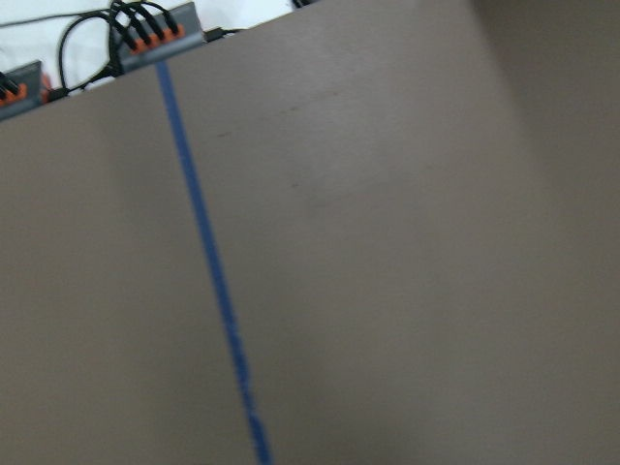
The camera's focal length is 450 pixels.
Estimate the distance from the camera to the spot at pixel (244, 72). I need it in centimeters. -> The spot at pixel (244, 72) sits about 36.0 centimeters away.
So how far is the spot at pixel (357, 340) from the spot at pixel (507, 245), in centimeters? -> Roughly 12.8 centimeters in a straight line.
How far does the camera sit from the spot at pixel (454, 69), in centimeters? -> Somewhere near 34.3 centimeters.
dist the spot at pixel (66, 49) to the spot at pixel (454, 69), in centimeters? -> Just about 42.4 centimeters.
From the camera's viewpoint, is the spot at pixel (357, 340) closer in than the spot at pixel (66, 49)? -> yes
